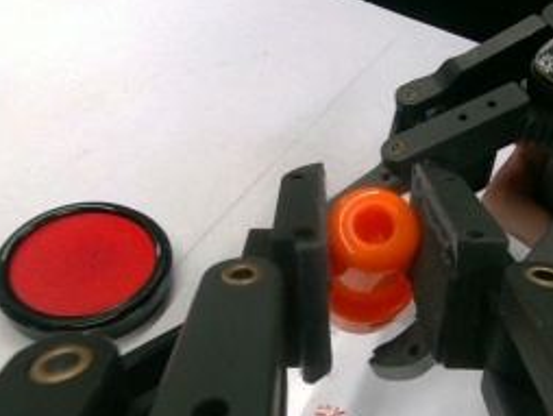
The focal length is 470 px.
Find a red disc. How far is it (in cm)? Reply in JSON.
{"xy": [83, 262], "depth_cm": 19.6}
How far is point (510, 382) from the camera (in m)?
0.08
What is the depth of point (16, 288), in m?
0.18
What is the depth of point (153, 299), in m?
0.19
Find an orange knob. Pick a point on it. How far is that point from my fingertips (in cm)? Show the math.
Where the fingertips would meet: pixel (356, 230), depth ≈ 10.8 cm
Orange knob: pixel (371, 218), depth ≈ 10.0 cm
Ahead = object depth - fingertip depth = 10.0 - 10.8 = -0.8 cm
Right of the fingertips ≈ 0.3 cm
Down from the fingertips ≈ -0.2 cm
Total distance = √(ahead² + right² + down²) = √((-0.8)² + 0.3² + (-0.2)²) = 0.9 cm
